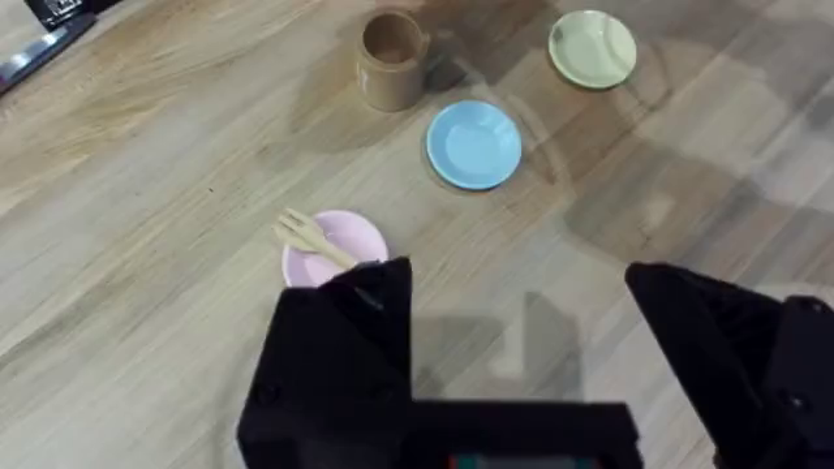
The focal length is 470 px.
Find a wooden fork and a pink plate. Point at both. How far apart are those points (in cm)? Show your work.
Wooden fork: pixel (310, 235), depth ≈ 35.4 cm
Pink plate: pixel (362, 237), depth ≈ 36.7 cm
Gap in the image plane ≈ 3.7 cm
Depth gap = 36.7 − 35.4 = 1.3 cm
Distance = √(gap in the image plane² + depth gap²) = √(3.7² + 1.3²) = 3.9 cm
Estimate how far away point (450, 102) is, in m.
0.412
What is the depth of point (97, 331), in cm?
34.3
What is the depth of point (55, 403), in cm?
32.9
